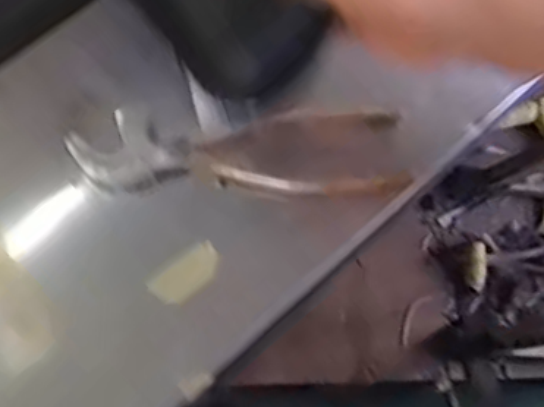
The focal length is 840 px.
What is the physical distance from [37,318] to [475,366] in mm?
792

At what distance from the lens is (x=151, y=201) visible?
49.1cm

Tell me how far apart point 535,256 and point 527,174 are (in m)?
0.116

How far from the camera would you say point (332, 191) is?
0.495 metres

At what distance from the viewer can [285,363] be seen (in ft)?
3.582

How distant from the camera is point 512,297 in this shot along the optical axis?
3.764ft

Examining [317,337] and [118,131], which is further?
[317,337]

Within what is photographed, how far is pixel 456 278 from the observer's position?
1147 mm

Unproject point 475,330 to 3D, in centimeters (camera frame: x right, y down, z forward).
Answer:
(26.4, 16.5, 108.8)

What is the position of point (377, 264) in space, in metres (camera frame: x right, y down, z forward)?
(0.144, 0.083, 1.148)

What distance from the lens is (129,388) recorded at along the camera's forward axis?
1.515 feet

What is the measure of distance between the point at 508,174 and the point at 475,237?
0.103 meters

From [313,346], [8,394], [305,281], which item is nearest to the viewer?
[8,394]

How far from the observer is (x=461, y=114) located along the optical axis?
1.721 ft

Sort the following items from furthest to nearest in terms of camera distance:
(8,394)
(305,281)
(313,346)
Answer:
(313,346)
(305,281)
(8,394)

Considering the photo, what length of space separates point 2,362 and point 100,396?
55 millimetres

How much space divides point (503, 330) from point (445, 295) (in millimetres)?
89

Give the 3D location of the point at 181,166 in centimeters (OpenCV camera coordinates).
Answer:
(-5.3, -2.2, 49.1)

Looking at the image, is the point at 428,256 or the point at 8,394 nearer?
the point at 8,394

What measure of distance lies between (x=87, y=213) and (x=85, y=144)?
40 mm

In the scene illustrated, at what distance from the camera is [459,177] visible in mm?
1196

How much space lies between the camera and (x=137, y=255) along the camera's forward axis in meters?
0.479

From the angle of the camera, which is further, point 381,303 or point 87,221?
point 381,303
